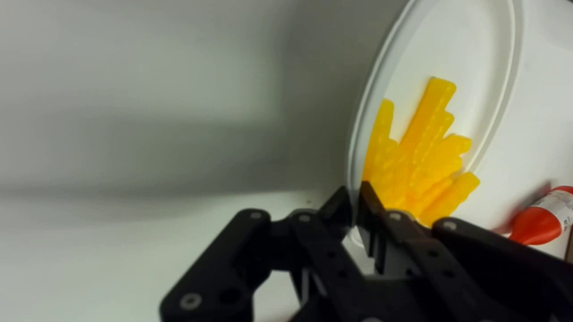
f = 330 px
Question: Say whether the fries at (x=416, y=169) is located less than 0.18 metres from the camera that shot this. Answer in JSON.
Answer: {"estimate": false}

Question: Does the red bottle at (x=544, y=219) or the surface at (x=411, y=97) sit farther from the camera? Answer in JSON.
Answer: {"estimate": "red bottle at (x=544, y=219)"}

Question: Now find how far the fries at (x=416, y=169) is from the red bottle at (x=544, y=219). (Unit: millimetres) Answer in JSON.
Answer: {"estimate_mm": 160}

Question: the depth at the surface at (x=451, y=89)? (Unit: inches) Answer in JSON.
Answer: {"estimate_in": 9.0}

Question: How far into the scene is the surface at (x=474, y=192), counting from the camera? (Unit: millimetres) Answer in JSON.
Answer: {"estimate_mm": 279}

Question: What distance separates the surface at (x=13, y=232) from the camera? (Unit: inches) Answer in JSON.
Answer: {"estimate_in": 5.4}

